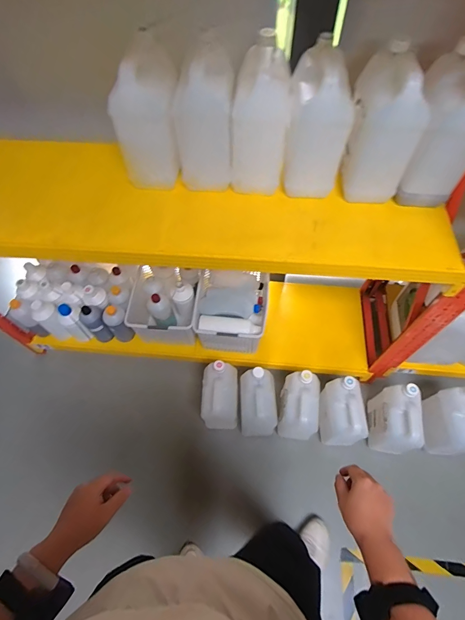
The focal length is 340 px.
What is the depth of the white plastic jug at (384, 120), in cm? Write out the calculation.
Endpoints: (402, 39), (374, 202)
Physical size ≈ 37.9 cm
Apparent size = √((402 − 374)² + (202 − 39)²) = 165 px
Distance from the camera = focal length × physical size ÷ apparent size = 340 × 37.9 ÷ 165 = 78.1 cm
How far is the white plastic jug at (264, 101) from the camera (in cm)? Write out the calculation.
Endpoints: (263, 28), (258, 193)
Physical size ≈ 39.1 cm
Apparent size = √((263 − 258)² + (193 − 28)²) = 165 px
Distance from the camera = focal length × physical size ÷ apparent size = 340 × 39.1 ÷ 165 = 80.6 cm
